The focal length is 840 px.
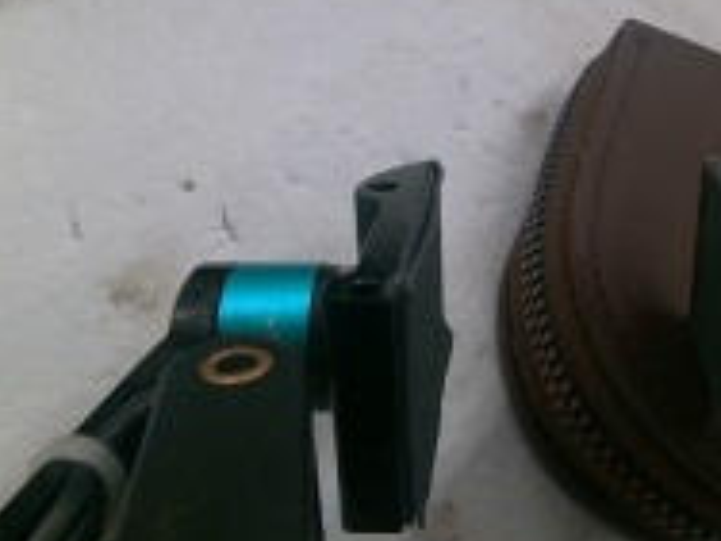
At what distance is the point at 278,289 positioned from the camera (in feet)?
0.270

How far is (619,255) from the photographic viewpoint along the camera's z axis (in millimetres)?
110

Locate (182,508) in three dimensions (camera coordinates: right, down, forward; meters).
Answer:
(-0.011, 0.015, 0.057)

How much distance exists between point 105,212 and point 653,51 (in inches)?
3.55

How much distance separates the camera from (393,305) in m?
0.074

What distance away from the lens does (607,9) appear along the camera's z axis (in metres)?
0.175

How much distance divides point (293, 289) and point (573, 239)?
0.046 meters

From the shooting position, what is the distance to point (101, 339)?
119mm

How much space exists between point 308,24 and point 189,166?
3.9 cm

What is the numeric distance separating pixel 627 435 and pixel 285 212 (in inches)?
2.45

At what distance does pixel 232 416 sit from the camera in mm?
66

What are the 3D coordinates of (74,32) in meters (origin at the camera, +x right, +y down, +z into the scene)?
(-0.046, -0.039, 0.143)

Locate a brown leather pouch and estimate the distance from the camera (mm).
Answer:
[623, 239], 111 mm

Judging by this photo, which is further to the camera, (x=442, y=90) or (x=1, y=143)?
(x=442, y=90)

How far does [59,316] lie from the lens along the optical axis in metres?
0.119

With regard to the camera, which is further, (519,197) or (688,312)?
(519,197)

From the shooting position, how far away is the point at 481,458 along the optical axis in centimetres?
12.0

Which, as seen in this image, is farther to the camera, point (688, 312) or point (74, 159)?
point (74, 159)
